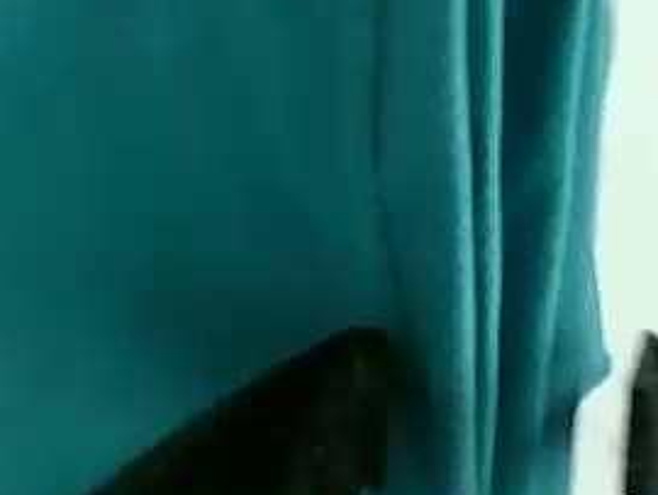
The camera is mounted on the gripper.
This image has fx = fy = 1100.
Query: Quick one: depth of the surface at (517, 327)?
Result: Approx. 0.144 metres.
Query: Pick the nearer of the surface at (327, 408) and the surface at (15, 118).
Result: The surface at (327, 408).
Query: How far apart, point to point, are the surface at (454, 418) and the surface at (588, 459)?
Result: Approx. 0.094 metres.
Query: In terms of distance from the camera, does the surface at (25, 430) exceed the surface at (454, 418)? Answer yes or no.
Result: Yes.
